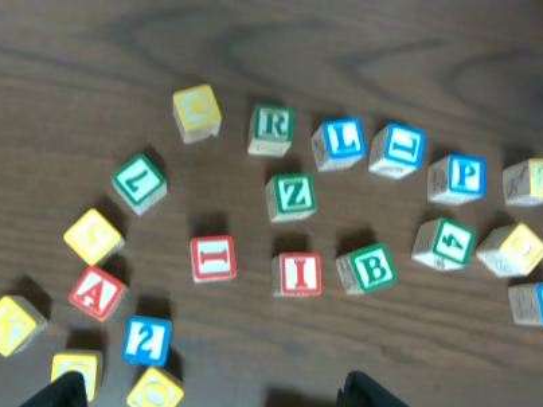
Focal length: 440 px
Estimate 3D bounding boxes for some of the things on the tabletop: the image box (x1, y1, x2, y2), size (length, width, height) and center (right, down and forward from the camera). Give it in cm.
green letter block: [113, 154, 167, 215]; [3.3, 3.3, 3.0]; [-9.9, -1.2, 32.5] cm
green letter block: [336, 243, 396, 294]; [3.3, 3.2, 3.0]; [7.0, 5.2, 34.8] cm
green letter block: [265, 173, 317, 222]; [3.4, 3.2, 3.0]; [1.2, -0.2, 34.8] cm
yellow letter block: [173, 85, 222, 144]; [3.4, 3.3, 3.1]; [-6.0, -6.7, 34.7] cm
green letter block: [247, 105, 294, 157]; [3.3, 3.2, 3.0]; [-0.3, -5.4, 35.7] cm
blue letter block: [370, 124, 426, 179]; [3.5, 3.3, 3.0]; [9.8, -4.0, 37.7] cm

